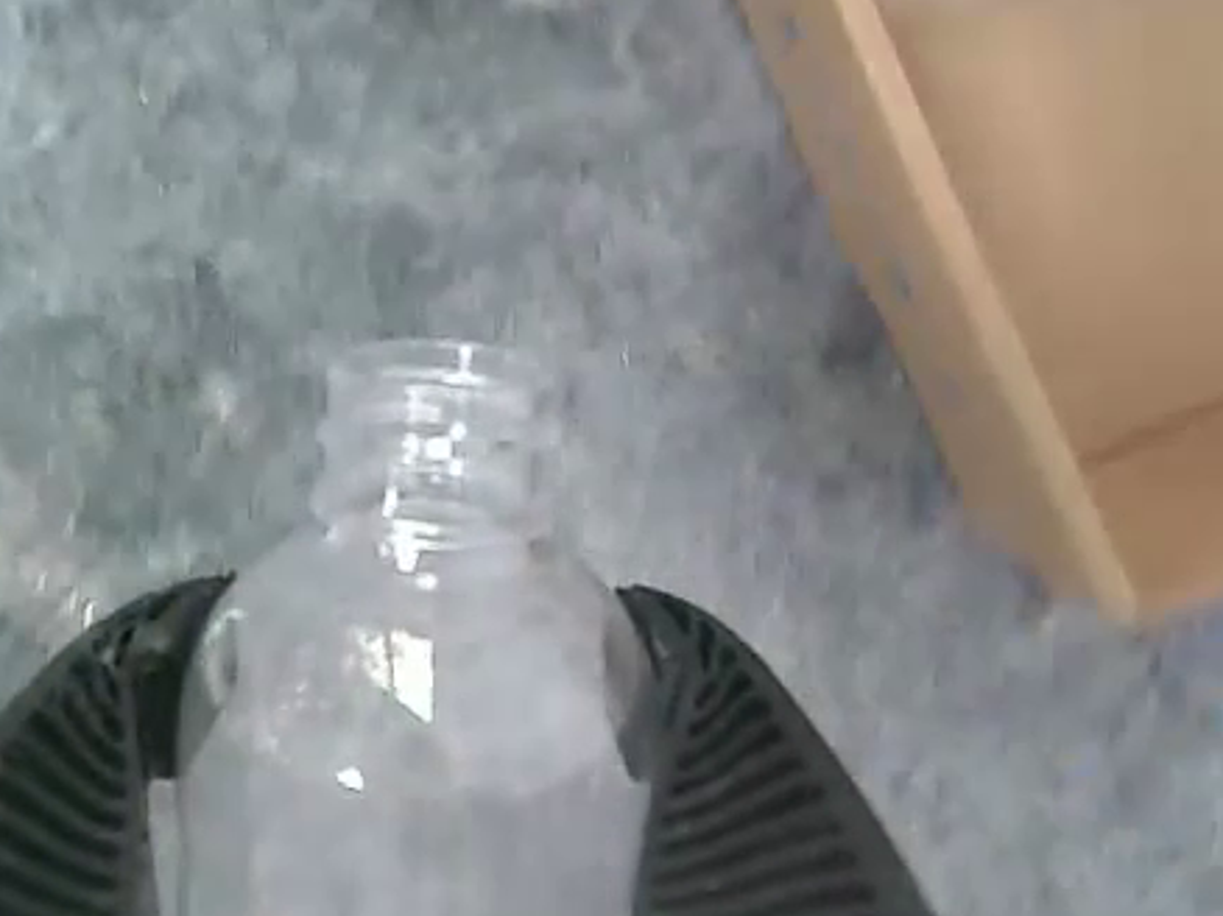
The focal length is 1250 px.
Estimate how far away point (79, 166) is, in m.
0.229
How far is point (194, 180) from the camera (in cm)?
23.0
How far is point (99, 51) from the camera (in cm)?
22.5
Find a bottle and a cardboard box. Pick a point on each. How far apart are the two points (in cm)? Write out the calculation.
Bottle: pixel (381, 853), depth ~ 10.6 cm
Cardboard box: pixel (1070, 182), depth ~ 23.5 cm
Offset across the image ~ 14.5 cm
Depth offset = 23.5 - 10.6 = 12.9 cm
Straight-line distance = sqrt(offset across the image**2 + depth offset**2) = sqrt(14.5**2 + 12.9**2) = 19.4 cm
